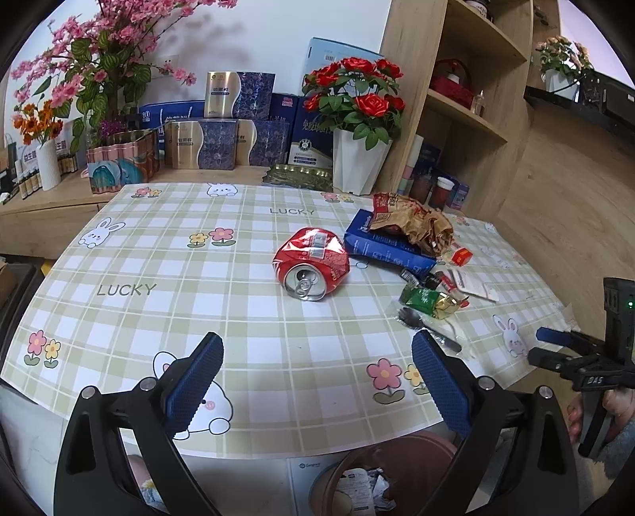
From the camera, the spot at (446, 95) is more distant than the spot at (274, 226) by 22.7 centimetres.
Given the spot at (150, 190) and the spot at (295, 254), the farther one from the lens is the spot at (150, 190).
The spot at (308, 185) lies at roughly 69.5 centimetres from the camera.
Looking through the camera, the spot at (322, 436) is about 17.7 centimetres away.
